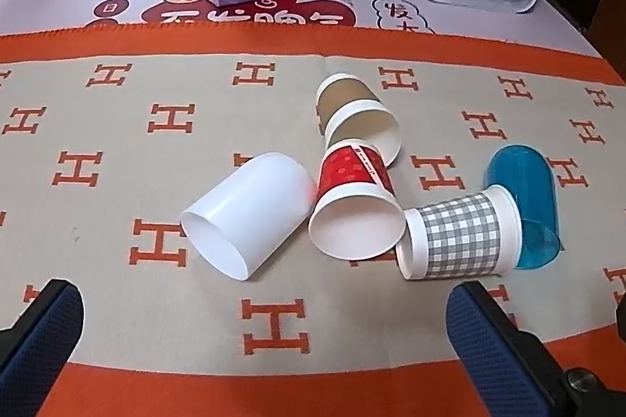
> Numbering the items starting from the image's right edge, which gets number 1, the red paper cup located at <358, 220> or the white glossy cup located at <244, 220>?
the red paper cup
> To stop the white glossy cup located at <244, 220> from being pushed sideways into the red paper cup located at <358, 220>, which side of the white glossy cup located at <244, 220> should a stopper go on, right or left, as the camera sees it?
right
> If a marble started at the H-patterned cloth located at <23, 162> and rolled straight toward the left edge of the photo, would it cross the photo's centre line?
no
